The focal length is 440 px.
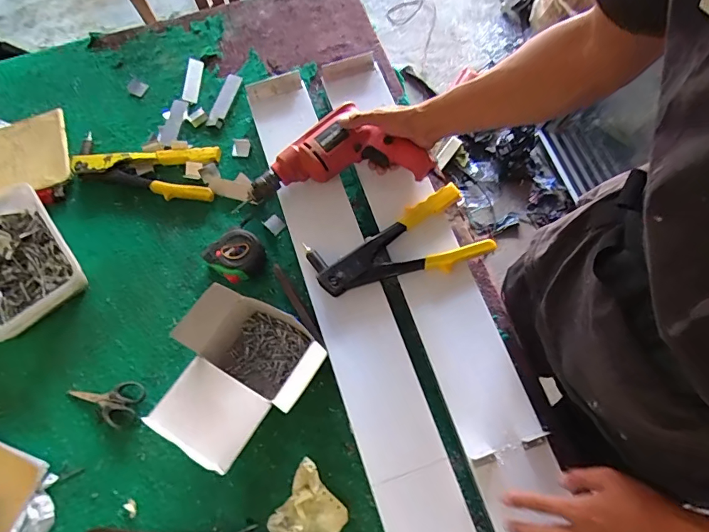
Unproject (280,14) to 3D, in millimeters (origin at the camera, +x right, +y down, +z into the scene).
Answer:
(-153, -520, 914)

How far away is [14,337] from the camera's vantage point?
645 millimetres

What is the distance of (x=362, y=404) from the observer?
0.596 m

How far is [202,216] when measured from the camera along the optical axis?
0.736 metres

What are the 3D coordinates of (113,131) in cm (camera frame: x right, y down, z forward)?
(-43.6, -24.4, 80.0)

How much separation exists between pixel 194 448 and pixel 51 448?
0.873ft

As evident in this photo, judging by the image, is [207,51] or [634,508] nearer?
[634,508]

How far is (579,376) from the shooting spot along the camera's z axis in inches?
18.65

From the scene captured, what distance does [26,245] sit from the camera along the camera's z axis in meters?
0.703

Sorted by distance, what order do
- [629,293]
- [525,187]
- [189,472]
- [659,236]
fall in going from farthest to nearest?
[525,187] → [189,472] → [629,293] → [659,236]

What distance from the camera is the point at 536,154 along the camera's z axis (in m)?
1.498

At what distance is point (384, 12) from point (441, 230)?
4.937ft

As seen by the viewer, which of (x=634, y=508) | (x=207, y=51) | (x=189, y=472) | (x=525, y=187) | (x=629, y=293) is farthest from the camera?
(x=525, y=187)

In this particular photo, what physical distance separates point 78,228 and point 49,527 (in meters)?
0.435

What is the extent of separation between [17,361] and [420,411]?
593 millimetres

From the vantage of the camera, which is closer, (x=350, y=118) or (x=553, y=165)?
(x=350, y=118)

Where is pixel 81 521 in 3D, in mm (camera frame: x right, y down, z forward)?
(-357, 334, 578)

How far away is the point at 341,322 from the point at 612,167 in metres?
1.432

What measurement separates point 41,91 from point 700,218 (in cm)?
102.9

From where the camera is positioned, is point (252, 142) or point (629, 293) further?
point (252, 142)

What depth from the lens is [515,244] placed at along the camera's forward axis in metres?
1.435

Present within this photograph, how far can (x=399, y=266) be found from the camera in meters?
0.621

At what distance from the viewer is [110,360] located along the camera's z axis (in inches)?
25.75
